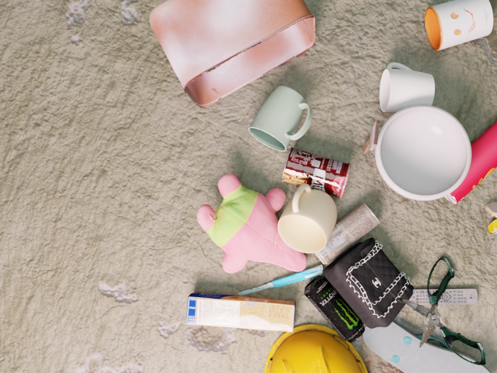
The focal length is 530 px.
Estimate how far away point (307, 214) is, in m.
0.940
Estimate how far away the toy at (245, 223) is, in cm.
101.8
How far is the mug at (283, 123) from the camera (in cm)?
100.8
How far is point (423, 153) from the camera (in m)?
0.956
